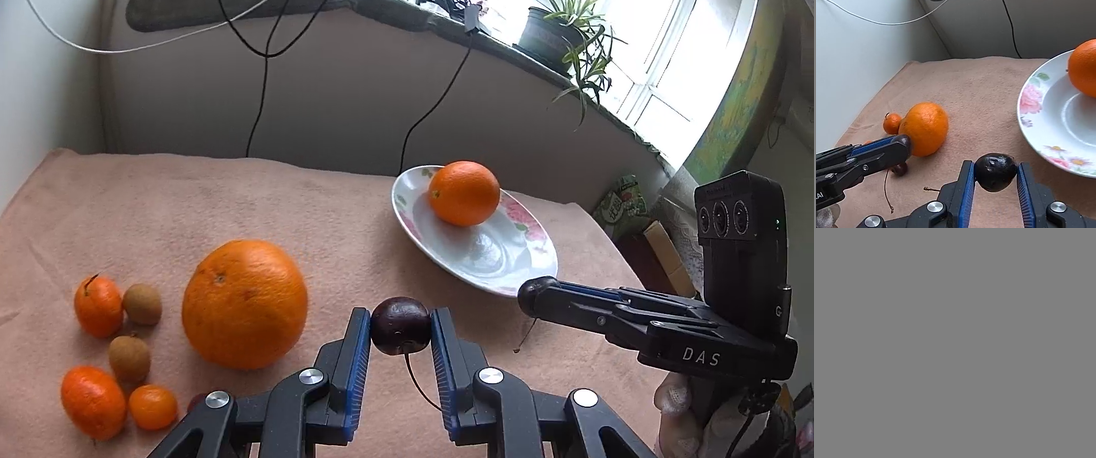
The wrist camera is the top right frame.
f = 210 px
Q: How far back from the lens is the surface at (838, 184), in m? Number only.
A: 0.119
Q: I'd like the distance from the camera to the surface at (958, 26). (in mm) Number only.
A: 536
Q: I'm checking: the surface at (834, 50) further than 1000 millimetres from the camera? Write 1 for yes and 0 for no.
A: 0
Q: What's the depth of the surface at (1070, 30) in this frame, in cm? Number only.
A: 34.7
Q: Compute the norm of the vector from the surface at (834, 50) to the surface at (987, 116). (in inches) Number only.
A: 15.2
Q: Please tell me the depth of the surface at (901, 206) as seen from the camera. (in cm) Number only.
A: 23.3
